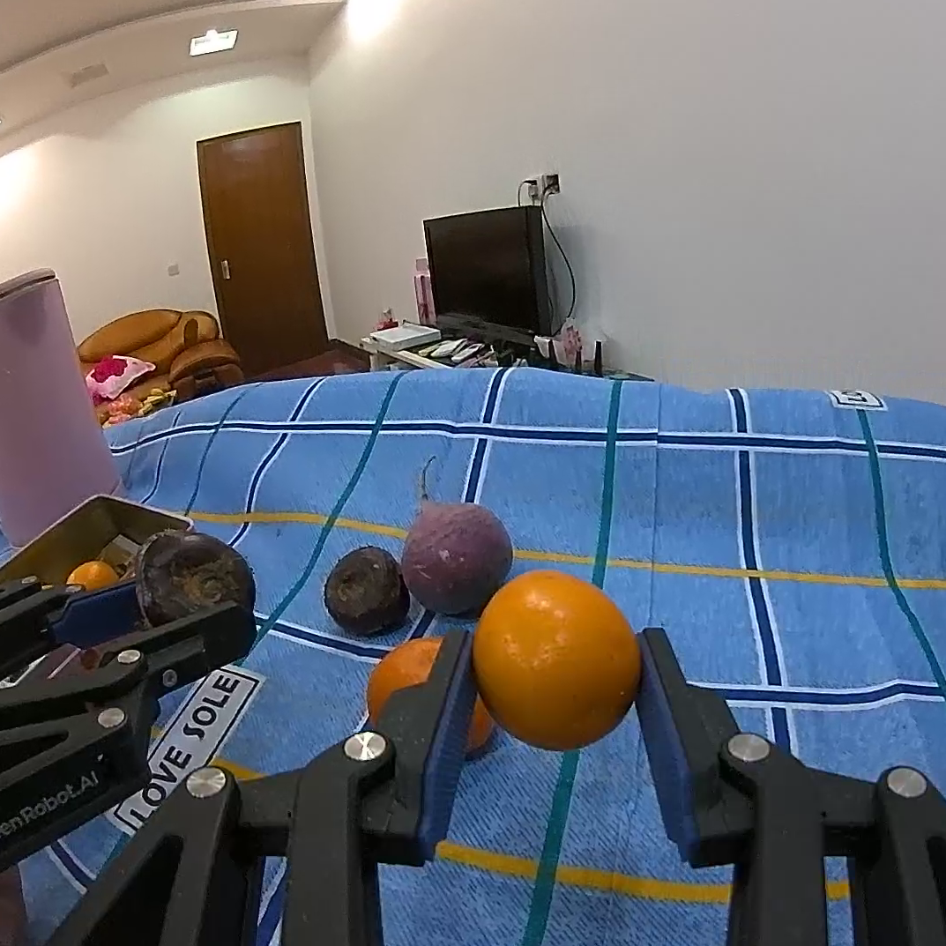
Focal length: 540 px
Confirm or deny: the orange near (556,662) is wider than 0.015 metres.
Yes.
If I'm looking through this camera, how far away is the blue checked cloth near (792,531)? Use m.
Roughly 0.266 metres.
